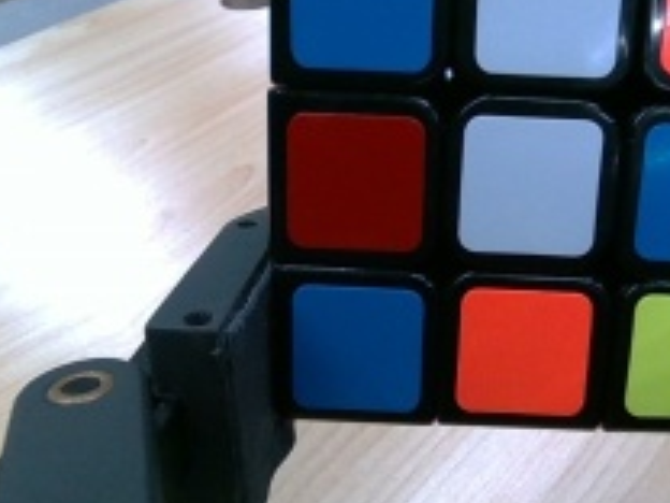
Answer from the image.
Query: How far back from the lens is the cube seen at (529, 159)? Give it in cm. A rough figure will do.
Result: about 8 centimeters
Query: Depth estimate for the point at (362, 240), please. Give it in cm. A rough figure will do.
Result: about 9 centimeters
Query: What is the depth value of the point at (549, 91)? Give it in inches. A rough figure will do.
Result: about 3 inches
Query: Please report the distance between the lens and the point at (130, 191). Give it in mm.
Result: about 326 millimeters
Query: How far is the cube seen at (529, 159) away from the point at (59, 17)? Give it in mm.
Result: about 1689 millimeters
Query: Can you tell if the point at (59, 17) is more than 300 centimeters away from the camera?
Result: no
